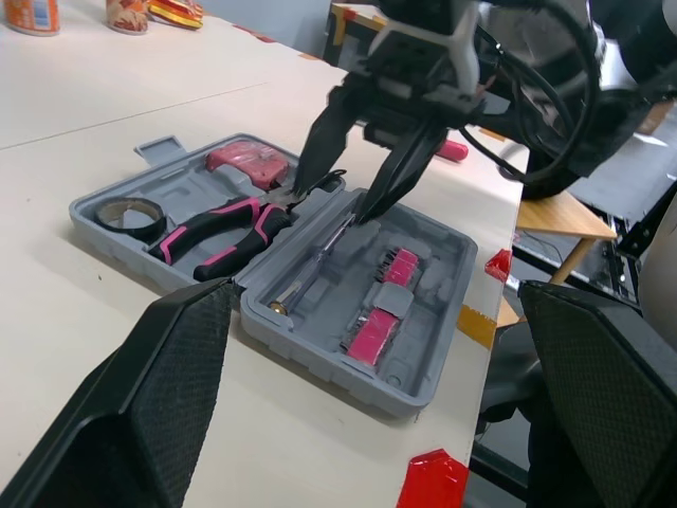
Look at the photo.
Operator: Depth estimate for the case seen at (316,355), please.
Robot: About 222 millimetres.
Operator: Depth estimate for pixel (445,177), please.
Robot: About 516 millimetres.
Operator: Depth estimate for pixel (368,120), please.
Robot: About 254 millimetres.
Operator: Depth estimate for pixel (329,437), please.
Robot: About 206 millimetres.
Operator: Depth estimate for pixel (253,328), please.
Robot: About 232 millimetres.
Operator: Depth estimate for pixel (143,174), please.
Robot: About 309 millimetres.
